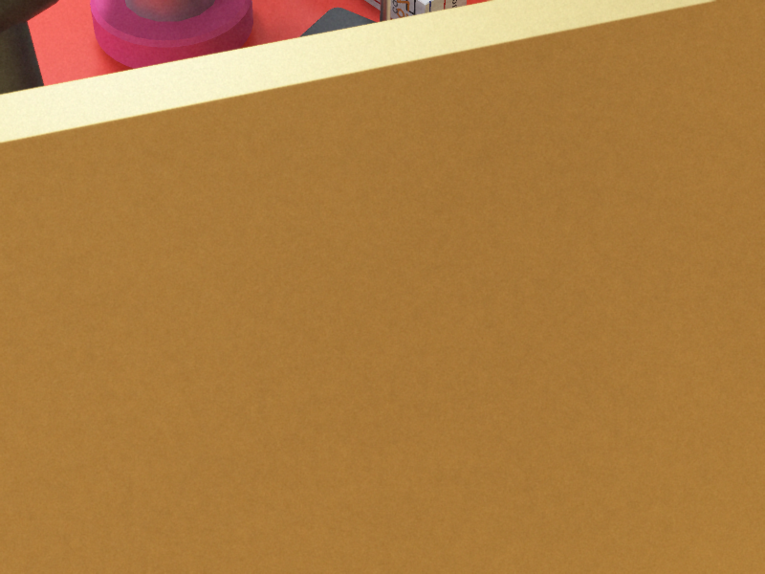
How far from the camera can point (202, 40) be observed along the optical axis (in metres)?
1.281

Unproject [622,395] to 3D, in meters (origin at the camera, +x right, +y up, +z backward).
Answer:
(0.095, -0.043, -0.618)

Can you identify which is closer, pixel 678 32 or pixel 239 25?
pixel 678 32

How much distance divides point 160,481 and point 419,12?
0.818 metres

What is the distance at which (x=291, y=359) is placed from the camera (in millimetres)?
537

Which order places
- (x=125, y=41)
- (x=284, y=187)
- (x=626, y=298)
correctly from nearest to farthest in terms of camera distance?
(x=284, y=187) → (x=626, y=298) → (x=125, y=41)

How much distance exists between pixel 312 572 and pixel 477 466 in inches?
3.24

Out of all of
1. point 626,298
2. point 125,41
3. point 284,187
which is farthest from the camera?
point 125,41

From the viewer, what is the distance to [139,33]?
1.281 meters

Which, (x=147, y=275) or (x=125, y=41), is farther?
(x=125, y=41)

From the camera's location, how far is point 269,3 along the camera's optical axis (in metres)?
1.368

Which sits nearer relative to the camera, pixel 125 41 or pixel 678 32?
pixel 678 32

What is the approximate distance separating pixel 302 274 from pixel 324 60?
0.266ft

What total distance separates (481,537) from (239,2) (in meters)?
0.753

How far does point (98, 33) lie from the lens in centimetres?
130.6

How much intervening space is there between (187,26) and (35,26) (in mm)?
147

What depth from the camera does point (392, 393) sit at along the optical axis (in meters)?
0.570

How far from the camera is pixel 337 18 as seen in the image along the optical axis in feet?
4.384

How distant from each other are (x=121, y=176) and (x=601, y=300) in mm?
197

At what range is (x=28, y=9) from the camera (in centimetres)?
66.8

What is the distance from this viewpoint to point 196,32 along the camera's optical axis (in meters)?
1.283

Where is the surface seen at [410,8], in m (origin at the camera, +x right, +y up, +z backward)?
(0.024, 0.236, -1.322)

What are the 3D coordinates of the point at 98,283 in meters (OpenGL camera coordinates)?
(-0.088, 0.001, -0.482)
